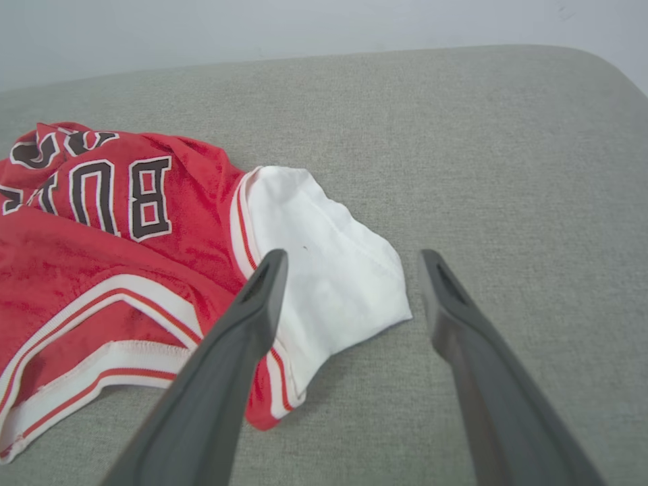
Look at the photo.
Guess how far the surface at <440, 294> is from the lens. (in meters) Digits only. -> 0.087
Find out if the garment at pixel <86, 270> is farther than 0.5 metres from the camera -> no
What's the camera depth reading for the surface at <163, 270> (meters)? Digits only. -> 0.197
